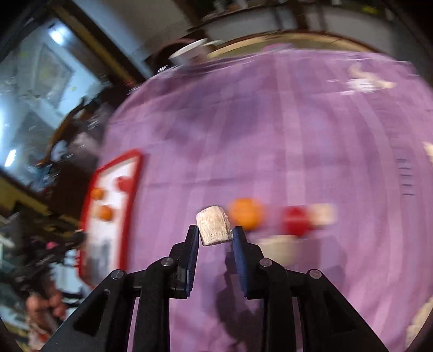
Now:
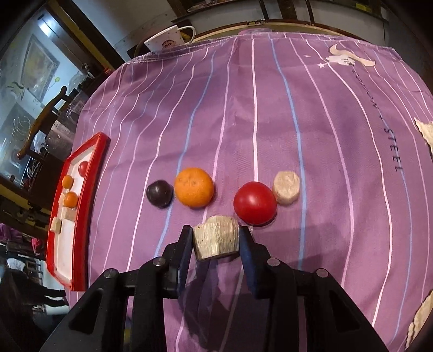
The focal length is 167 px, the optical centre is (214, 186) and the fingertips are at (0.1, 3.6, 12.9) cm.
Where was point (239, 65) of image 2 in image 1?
[277, 91]
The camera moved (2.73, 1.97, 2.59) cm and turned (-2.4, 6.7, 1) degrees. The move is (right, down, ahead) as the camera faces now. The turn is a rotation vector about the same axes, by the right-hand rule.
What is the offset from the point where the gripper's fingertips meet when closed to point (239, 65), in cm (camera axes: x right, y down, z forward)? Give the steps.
Match in image 1: (277, 91)
Lens distortion: too large to triangulate
Estimated depth ≈ 21.8 cm
Right of the camera ≈ 4.1 cm
Down from the camera ≈ -19.8 cm
From the fingertips = (right, down, depth) − fingertips = (4.1, -19.8, 21.8) − (0.1, 3.6, 12.9) = (4.0, -23.4, 8.9) cm
Is that point where the fingertips would close? no
